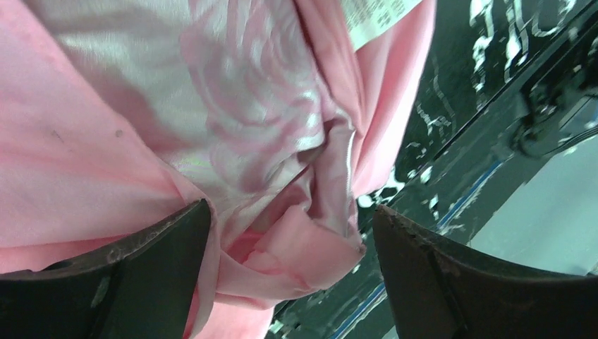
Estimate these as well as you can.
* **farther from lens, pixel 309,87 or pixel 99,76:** pixel 309,87
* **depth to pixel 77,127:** 11.8 centimeters
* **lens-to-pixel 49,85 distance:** 11.3 centimeters
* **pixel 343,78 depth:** 16.2 centimeters
